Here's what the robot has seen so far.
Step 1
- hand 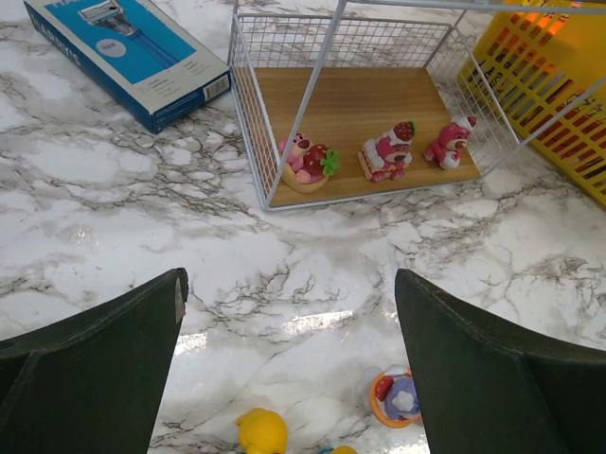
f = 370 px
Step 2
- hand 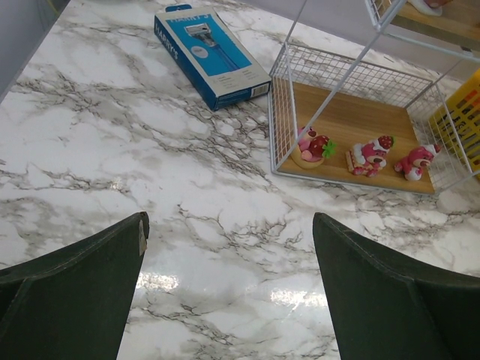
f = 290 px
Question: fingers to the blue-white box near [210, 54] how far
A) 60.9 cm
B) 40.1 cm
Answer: B)

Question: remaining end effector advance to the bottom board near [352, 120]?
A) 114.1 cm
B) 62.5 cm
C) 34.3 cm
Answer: C)

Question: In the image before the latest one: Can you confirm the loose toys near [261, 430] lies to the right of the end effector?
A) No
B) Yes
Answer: A)

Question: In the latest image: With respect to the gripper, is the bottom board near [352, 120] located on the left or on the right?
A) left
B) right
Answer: B)

